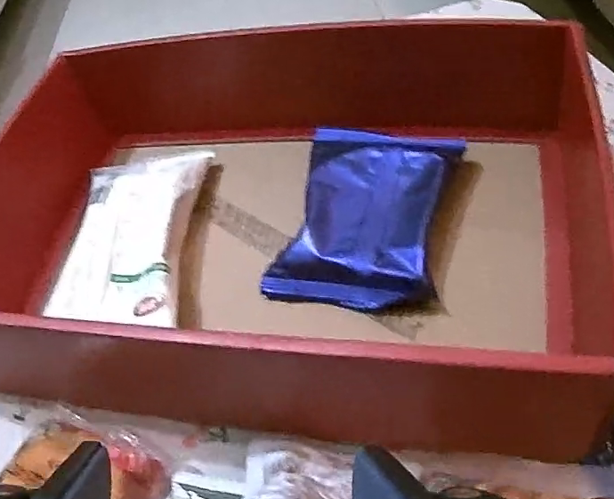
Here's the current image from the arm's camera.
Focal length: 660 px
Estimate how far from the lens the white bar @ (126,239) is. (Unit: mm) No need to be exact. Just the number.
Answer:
289
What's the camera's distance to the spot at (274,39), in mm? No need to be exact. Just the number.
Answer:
323
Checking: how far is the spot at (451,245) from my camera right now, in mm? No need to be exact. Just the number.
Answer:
294
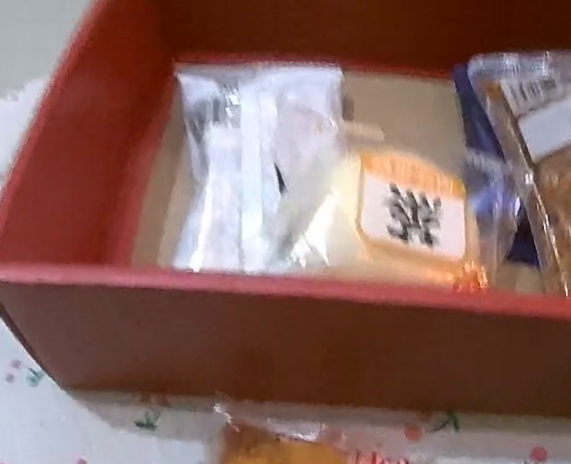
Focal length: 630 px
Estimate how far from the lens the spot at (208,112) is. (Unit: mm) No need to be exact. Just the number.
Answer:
244
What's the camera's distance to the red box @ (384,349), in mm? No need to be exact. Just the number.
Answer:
164
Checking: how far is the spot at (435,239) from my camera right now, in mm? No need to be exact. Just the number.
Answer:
179
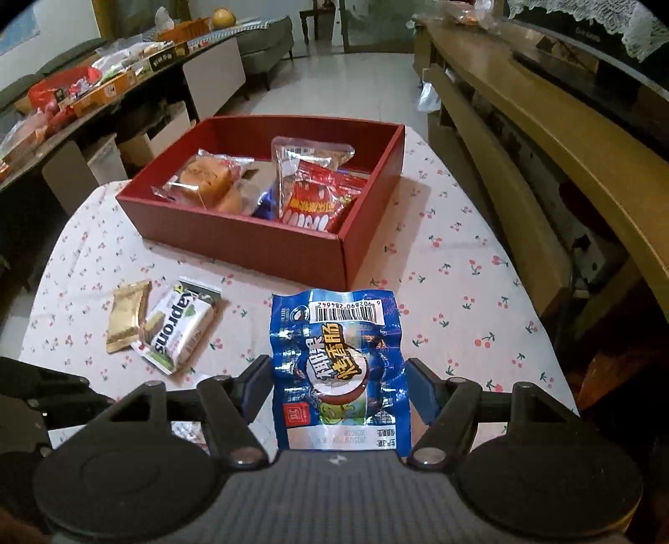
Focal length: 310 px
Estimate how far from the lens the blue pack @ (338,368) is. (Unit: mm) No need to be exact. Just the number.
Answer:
137
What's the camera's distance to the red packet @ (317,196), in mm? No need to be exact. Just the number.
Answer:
269
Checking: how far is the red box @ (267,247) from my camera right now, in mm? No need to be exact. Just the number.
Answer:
248
